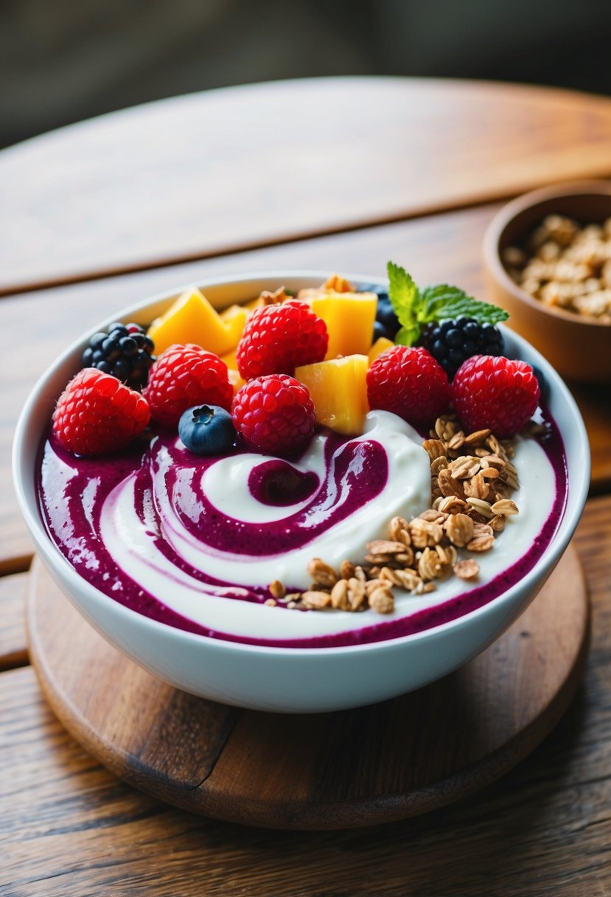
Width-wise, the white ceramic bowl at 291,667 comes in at 12.7 cm.
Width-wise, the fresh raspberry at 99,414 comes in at 2.5 cm.
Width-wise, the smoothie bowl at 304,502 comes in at 15.3 cm.
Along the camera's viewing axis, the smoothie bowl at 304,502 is 38.8 cm out.
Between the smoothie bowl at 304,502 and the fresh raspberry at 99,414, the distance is 6.3 cm.
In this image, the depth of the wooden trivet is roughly 38.7 cm.
